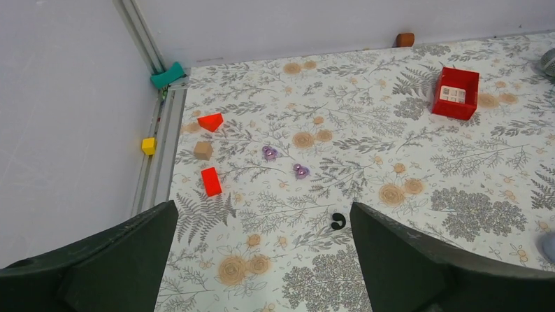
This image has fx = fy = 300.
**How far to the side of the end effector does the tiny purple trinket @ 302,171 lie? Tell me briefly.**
2.6 inches to the right.

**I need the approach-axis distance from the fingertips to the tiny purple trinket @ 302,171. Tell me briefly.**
10.0 inches.

